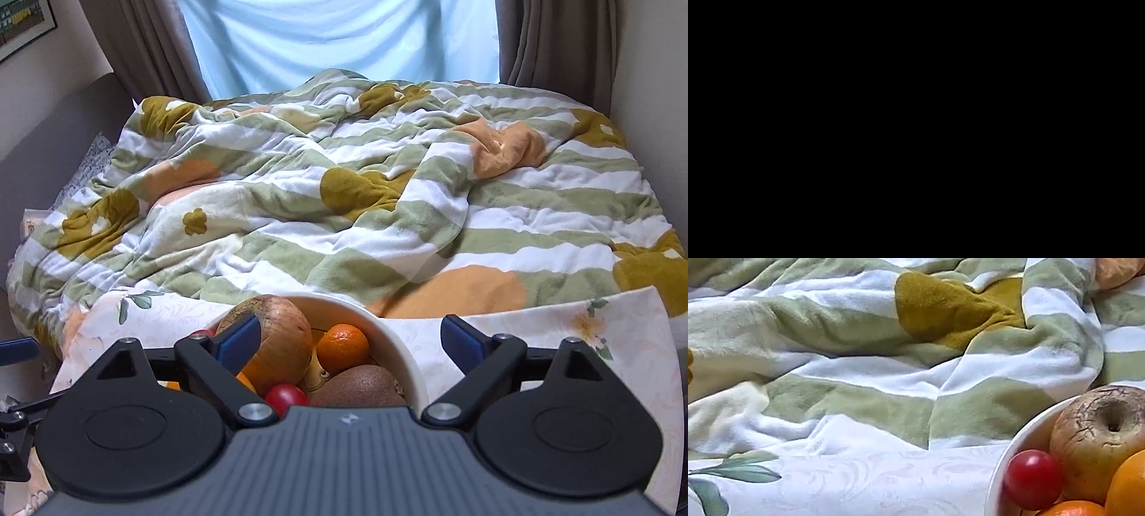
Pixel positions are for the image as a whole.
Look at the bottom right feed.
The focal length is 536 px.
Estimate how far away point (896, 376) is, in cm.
64.4
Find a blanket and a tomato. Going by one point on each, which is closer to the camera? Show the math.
Blanket: at (784, 334), depth ≈ 65.2 cm
Tomato: at (1031, 476), depth ≈ 25.9 cm
Depths: 25.9 < 65.2
Closer to the camera: tomato
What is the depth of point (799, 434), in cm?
57.0
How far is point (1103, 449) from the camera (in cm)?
25.2
